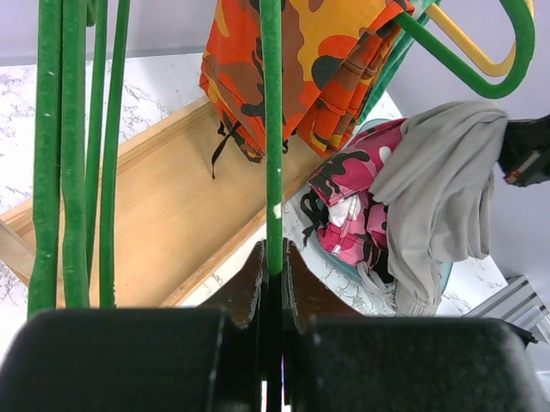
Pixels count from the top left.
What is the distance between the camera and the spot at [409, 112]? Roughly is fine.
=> approximately 35 in
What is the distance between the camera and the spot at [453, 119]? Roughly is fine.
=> approximately 17 in
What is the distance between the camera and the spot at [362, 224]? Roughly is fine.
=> approximately 20 in
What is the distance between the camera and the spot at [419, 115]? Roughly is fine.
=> approximately 19 in
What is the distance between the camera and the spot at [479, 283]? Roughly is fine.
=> approximately 27 in
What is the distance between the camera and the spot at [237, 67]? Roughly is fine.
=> approximately 17 in
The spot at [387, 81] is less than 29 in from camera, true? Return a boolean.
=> true
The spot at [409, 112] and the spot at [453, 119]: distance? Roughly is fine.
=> approximately 19 in
